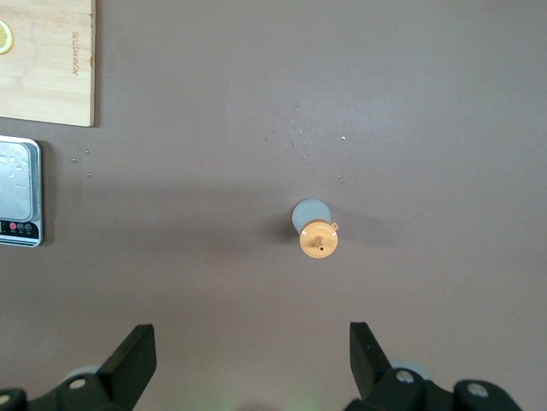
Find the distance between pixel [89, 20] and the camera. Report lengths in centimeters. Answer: Its depth is about 55.8 cm.
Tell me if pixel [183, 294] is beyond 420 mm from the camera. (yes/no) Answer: yes
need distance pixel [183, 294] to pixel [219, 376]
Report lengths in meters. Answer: Close to 0.193 m.
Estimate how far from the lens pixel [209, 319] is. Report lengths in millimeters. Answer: Approximately 666 mm.
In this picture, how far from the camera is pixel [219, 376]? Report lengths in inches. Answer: Roughly 27.1 in from the viewpoint.
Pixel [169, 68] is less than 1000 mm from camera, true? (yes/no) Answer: yes
